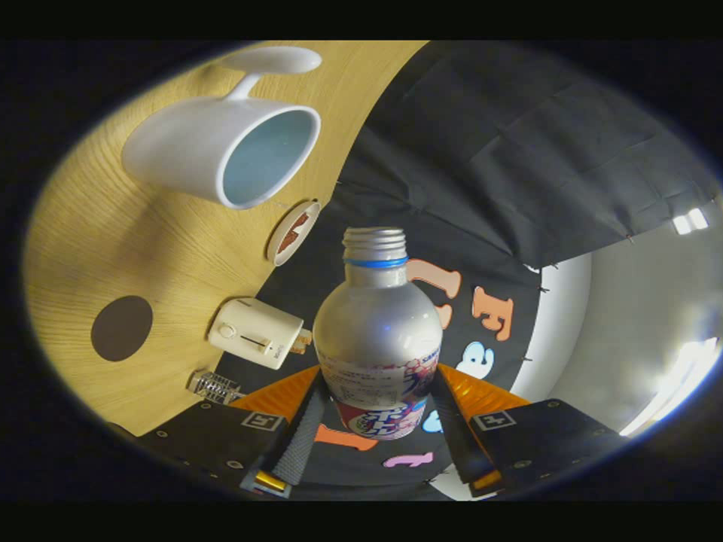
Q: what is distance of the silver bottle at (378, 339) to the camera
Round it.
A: 10cm from the camera.
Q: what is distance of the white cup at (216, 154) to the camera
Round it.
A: 9cm from the camera.
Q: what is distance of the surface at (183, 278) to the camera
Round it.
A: 25cm from the camera.
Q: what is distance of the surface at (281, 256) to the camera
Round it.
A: 63cm from the camera.
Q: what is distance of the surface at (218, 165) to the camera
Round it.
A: 9cm from the camera.
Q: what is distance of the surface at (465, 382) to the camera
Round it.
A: 11cm from the camera.
